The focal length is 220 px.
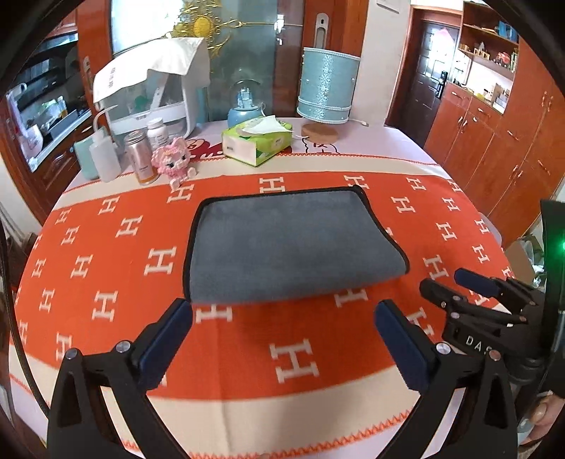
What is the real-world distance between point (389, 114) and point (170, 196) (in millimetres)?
3359

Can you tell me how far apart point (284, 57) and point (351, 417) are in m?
0.85

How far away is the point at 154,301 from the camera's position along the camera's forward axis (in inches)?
9.58

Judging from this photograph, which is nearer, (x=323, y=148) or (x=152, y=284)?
(x=152, y=284)

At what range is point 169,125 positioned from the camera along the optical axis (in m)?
0.46

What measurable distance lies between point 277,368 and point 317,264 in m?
0.14

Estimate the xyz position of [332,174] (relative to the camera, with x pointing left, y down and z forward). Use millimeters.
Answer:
(-108, -135, 433)

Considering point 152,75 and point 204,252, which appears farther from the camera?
point 152,75

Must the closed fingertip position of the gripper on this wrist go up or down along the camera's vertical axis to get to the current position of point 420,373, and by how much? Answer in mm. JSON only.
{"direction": "down", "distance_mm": 17}

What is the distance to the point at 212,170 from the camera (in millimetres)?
420

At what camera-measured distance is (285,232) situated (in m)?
0.31

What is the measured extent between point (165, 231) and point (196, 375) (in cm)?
22.5

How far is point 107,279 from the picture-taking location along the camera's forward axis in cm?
25.1

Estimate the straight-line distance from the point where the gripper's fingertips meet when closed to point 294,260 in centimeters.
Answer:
14.9

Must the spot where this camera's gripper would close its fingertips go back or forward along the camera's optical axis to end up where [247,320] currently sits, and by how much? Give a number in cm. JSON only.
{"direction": "forward", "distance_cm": 11.1}

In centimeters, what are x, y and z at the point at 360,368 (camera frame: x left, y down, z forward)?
(-9.2, 15.0, 20.8)

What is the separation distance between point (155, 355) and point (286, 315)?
0.19 meters

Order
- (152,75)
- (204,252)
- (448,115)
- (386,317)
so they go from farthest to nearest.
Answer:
(448,115) > (152,75) > (204,252) > (386,317)

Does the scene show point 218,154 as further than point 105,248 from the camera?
Yes

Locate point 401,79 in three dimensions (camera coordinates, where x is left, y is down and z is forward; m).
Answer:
(-1.707, -2.262, 2.096)

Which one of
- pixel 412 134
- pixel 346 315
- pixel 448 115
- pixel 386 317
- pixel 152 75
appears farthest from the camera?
pixel 412 134

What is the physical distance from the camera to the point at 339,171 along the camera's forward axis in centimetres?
44.4

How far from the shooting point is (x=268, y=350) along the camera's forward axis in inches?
8.72

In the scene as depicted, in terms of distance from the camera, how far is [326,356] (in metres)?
0.22

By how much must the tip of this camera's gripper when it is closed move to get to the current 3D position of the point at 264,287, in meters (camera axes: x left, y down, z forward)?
(0.019, 0.020, 0.114)

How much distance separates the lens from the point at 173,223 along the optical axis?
327mm

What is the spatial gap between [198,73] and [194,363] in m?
0.67
